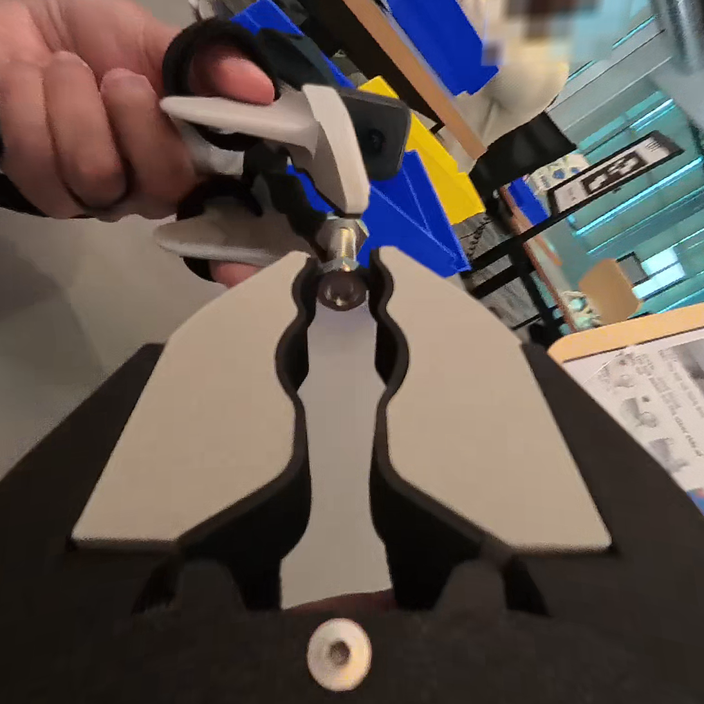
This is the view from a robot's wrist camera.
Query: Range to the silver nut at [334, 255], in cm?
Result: The camera is 13.7 cm from the silver nut at [334, 255].
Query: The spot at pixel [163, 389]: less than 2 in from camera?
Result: No
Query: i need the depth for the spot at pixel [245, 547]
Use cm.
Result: It's about 7.2 cm away.
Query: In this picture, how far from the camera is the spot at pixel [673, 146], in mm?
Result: The spot at pixel [673, 146] sits about 1174 mm away.
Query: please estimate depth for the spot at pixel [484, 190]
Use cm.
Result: Somewhere near 166.7 cm.
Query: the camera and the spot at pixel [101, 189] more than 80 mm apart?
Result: Yes
